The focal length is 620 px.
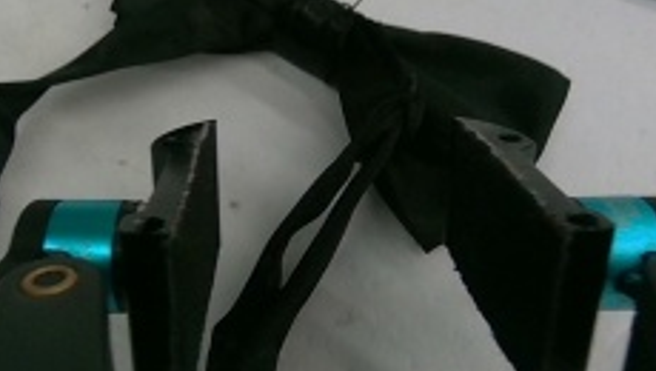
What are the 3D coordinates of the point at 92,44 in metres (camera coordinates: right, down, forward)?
(-0.052, -0.031, 0.131)

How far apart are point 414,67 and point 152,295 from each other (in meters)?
0.076

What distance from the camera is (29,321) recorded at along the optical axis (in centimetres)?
5.9

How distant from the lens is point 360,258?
0.427 ft

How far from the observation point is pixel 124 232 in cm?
6.9

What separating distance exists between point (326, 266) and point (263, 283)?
0.50 inches

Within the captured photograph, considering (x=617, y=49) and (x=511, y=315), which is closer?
(x=511, y=315)

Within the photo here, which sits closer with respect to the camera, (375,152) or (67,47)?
(375,152)

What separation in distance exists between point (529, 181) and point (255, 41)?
0.260ft

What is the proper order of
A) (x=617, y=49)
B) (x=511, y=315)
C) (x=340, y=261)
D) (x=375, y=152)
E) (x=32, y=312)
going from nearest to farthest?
(x=32, y=312), (x=511, y=315), (x=375, y=152), (x=340, y=261), (x=617, y=49)

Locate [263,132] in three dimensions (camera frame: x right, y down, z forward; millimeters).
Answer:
(-15, -12, 138)

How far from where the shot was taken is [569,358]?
7.5 cm

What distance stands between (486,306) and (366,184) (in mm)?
27

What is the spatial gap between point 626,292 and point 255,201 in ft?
0.246

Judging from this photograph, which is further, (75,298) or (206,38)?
(206,38)

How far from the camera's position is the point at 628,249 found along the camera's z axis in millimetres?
78

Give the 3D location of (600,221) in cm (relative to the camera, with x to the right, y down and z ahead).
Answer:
(2.9, 0.4, 7.0)

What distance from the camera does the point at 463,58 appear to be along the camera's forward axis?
0.121m

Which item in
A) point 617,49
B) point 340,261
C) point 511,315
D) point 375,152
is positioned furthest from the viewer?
point 617,49

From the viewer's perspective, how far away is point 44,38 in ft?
0.471

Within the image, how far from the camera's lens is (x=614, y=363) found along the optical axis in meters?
0.126

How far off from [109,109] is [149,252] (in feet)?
0.260

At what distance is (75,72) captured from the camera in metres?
0.131
